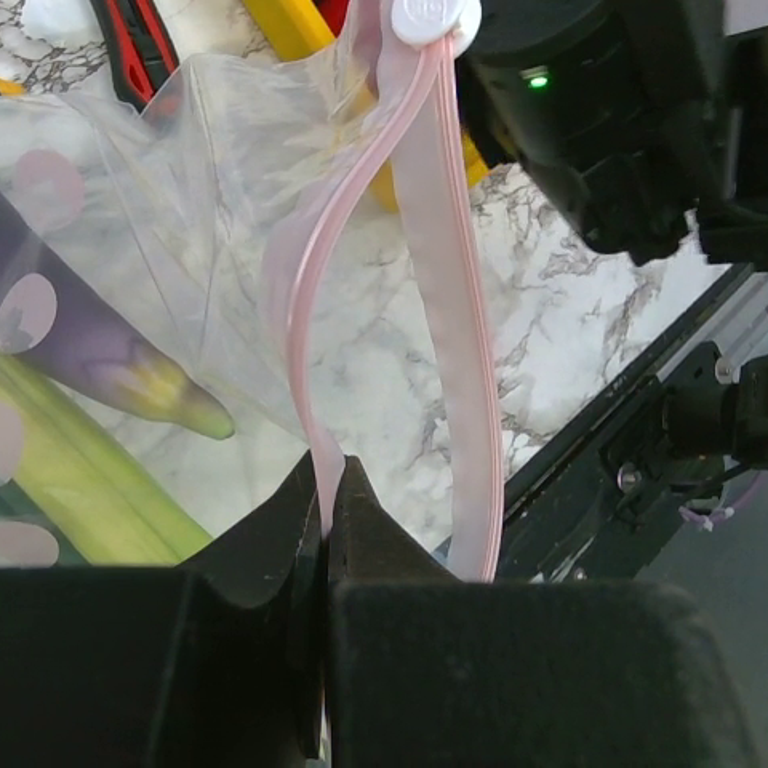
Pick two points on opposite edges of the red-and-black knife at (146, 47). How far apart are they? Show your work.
True span ~ 3.5 cm
Edges: (111, 57), (169, 41)
Apparent span = sqrt((169 - 111)**2 + (57 - 41)**2) = 60 px
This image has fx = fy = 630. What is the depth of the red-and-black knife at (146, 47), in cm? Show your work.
Depth = focal length * true span / apparent span = 630 * 3.5 / 60 = 36.8 cm
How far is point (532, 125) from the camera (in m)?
0.215
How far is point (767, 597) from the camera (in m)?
0.636
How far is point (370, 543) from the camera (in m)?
0.090
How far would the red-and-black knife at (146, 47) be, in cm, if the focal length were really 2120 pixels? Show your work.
Depth = focal length * true span / apparent span = 2120 * 3.5 / 60 = 123.7 cm
